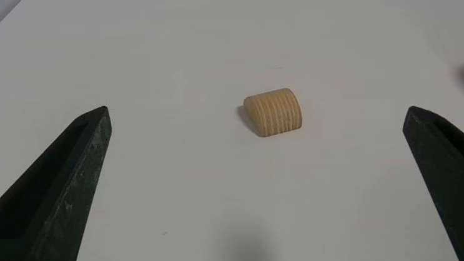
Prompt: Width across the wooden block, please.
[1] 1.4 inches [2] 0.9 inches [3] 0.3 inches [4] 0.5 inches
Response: [1]

